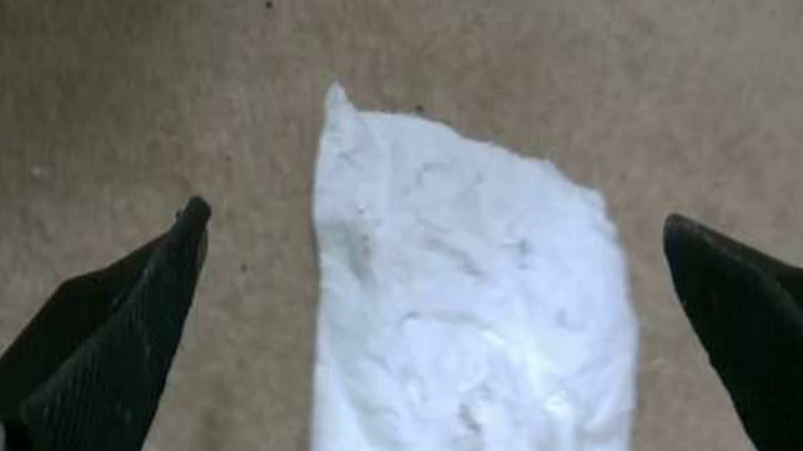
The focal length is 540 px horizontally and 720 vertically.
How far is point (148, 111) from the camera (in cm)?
20.0
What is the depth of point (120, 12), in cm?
21.6
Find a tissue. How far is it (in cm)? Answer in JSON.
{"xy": [468, 352], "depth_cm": 17.7}
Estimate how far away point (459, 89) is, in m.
0.241
